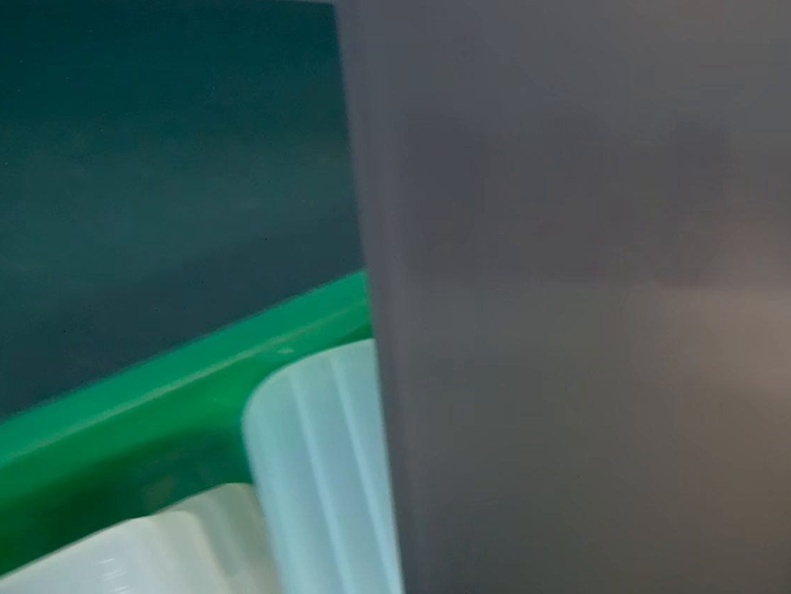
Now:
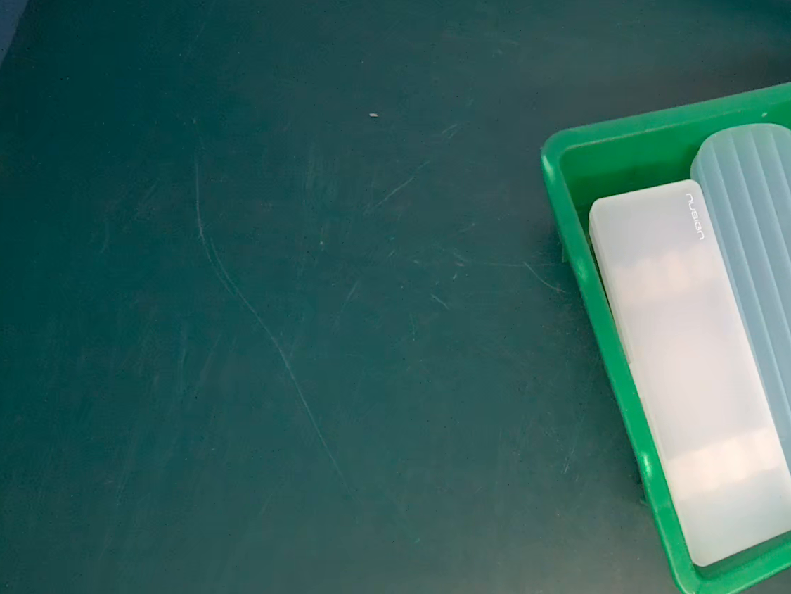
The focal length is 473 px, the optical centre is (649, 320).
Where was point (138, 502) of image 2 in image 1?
out of view
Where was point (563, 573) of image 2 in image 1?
out of view
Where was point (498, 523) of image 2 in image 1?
out of view
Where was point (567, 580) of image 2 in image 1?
out of view
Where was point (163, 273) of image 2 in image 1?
out of view
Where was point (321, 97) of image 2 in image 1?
out of view
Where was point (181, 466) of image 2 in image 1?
out of view
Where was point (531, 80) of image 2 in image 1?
out of view
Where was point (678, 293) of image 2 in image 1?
out of view
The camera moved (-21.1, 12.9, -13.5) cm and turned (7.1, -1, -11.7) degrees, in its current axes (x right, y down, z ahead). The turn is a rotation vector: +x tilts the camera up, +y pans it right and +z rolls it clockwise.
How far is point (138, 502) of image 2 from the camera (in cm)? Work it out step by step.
In image 1: out of view, so can't triangulate
Depth by eye ≈ 24.3 cm
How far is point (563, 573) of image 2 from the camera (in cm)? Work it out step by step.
In image 1: out of view, so can't triangulate
Depth by eye ≈ 27.8 cm
